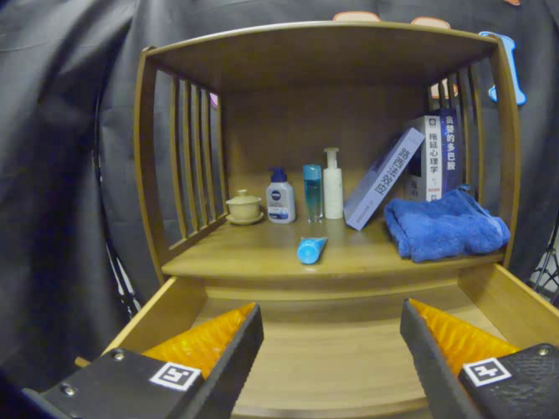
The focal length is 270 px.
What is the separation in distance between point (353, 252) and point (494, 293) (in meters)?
0.25

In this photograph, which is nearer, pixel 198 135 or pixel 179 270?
pixel 179 270

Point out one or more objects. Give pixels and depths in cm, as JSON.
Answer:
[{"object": "book", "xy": [382, 178], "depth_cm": 49.7}, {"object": "pulled-out drawer", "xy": [328, 360], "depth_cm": 34.3}, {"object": "lidded cup", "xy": [243, 206], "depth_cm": 64.0}, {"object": "white pump bottle", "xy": [334, 184], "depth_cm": 62.9}, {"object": "countertop", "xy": [261, 247], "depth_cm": 49.2}, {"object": "small blue tube", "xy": [311, 249], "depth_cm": 40.0}]

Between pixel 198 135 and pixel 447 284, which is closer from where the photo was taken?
pixel 447 284

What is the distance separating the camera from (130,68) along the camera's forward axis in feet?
2.18

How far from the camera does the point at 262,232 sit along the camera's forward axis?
590 mm

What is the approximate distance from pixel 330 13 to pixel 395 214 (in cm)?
68.1

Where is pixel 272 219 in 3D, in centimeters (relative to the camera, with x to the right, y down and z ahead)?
(-1.8, 2.7, 64.9)

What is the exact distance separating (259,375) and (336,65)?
628mm

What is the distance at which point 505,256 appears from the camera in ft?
1.00

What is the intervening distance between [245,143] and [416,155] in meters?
0.43

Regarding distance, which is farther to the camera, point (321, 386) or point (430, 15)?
point (430, 15)

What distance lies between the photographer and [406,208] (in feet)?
1.41

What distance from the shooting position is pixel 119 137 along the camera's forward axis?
716 millimetres

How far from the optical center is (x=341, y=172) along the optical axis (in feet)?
2.21

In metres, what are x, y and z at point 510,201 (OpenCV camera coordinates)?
(0.337, -0.012, 0.301)

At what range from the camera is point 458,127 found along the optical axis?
0.43m

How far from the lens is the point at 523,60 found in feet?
1.63
